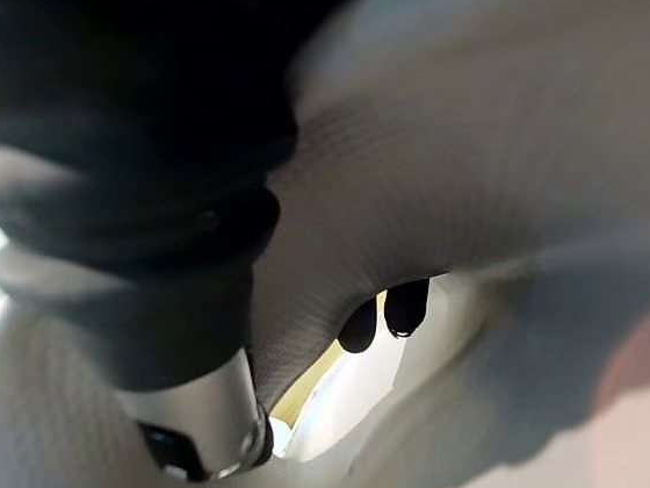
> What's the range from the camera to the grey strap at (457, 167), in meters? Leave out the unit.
0.080
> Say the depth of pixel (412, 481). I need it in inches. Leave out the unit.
4.1
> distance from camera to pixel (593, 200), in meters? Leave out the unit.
0.086
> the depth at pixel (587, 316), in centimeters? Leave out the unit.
10.1
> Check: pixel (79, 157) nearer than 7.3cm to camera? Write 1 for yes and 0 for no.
1
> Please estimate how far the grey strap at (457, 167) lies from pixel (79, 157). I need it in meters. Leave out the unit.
0.071
